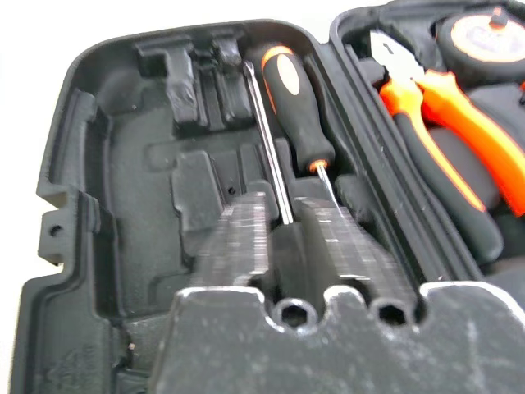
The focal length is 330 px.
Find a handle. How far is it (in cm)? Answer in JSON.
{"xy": [289, 86], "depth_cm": 17.1}
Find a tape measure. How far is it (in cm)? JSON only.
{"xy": [481, 43], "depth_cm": 18.9}
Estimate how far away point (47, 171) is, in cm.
13.7
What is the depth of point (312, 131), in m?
0.158
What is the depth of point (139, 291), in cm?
13.3
